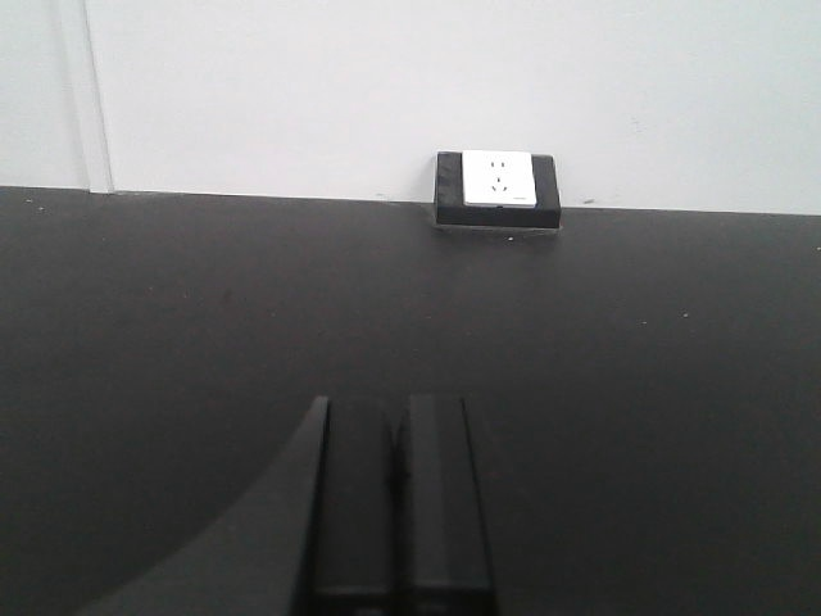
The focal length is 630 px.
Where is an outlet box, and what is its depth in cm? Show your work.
Pixel: (497, 179)
Edges: (463, 179), (533, 179)
Span in the image = 533 - 463 = 70 px
Real span: about 8.4 cm
Depth = focal length * real span / span in the image = 630 * 8.4 / 70 = 75.6 cm
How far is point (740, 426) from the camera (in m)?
0.412
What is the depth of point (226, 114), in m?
0.791
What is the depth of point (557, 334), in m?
0.517
